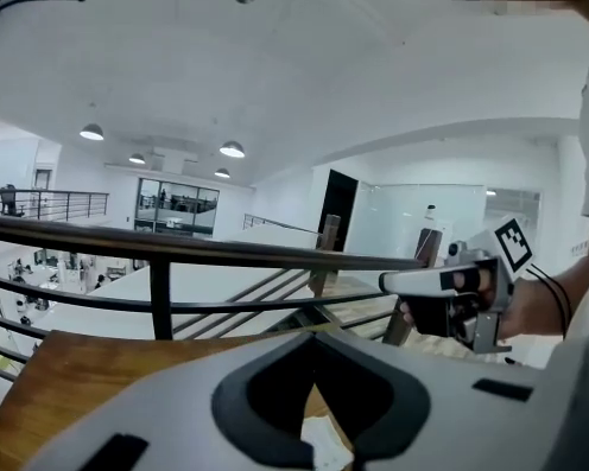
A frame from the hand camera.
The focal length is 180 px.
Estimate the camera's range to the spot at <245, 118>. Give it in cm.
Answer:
369.0
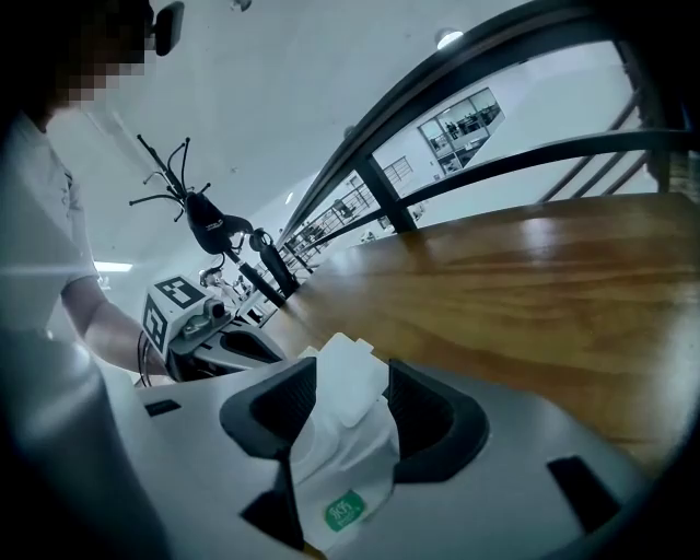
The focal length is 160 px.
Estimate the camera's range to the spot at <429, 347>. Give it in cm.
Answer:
15.1
